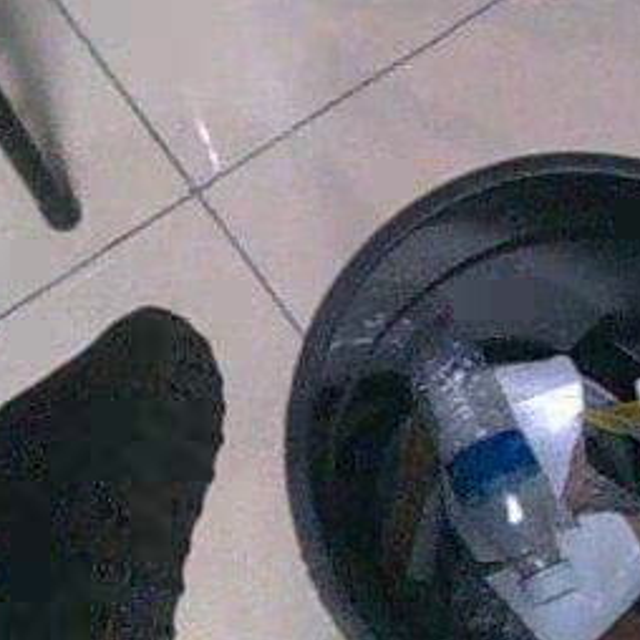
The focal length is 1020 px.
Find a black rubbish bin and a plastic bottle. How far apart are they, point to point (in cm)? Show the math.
Black rubbish bin: at (550, 253), depth ≈ 53.8 cm
Plastic bottle: at (495, 480), depth ≈ 54.7 cm
Gap across the image ≈ 12.5 cm
Depth gap = 54.7 - 53.8 = 0.9 cm
Straight-line distance = √(gap across the image² + depth gap²) = √(12.5² + 0.9²) = 12.5 cm
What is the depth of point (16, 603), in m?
0.065
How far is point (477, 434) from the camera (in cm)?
56.3
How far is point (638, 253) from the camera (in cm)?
52.3
